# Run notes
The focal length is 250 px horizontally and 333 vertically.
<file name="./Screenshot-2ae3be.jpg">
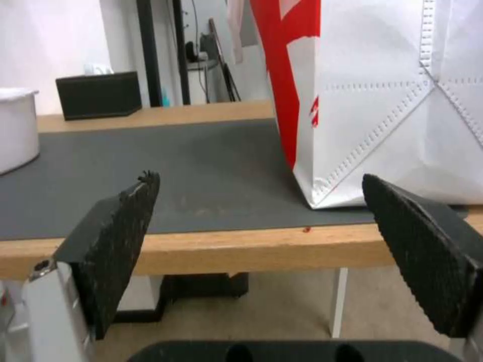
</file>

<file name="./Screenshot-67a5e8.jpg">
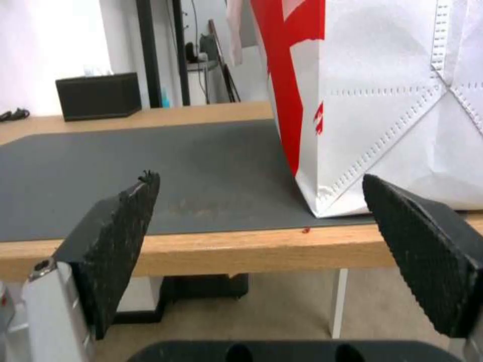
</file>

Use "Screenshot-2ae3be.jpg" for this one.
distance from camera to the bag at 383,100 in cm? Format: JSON {"answer_cm": 23.8}
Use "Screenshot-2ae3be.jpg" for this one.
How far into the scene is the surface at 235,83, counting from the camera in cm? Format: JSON {"answer_cm": 305.4}
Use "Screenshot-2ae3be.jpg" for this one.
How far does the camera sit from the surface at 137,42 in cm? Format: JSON {"answer_cm": 106.1}
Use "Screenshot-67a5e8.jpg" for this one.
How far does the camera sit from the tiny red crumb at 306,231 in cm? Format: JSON {"answer_cm": 25.6}
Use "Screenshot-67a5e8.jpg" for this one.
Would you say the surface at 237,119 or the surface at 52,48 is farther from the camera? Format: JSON {"answer": "surface at 52,48"}
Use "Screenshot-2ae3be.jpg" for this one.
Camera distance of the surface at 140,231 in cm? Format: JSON {"answer_cm": 10.3}
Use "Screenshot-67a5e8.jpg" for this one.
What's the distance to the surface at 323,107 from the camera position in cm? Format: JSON {"answer_cm": 24.3}
